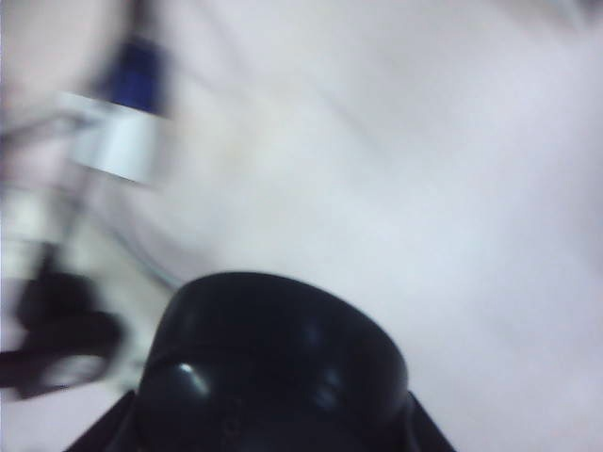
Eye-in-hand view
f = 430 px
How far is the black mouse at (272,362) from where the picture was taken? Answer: 0.071 m
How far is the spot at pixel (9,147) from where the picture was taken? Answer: 0.291 m
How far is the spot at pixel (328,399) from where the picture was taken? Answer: 0.069 m
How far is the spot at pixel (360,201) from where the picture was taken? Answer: 0.200 m
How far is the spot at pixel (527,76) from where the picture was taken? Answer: 0.168 m
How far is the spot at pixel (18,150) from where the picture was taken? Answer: 0.291 m
